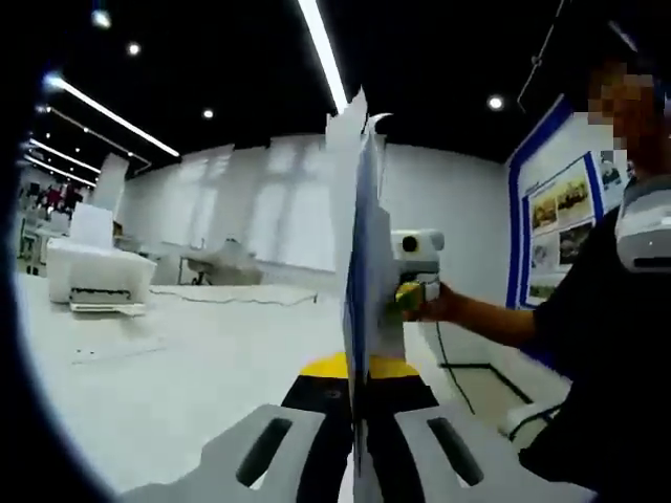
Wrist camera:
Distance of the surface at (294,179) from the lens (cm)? Close to 269.3 cm.
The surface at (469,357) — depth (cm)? The depth is 191.0 cm.
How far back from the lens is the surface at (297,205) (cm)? Maybe 263.0 cm.
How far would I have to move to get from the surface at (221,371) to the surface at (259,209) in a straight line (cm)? I'd say 271.3 cm.
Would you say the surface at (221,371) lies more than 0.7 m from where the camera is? no
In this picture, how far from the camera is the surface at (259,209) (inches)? 106.2 in or so.
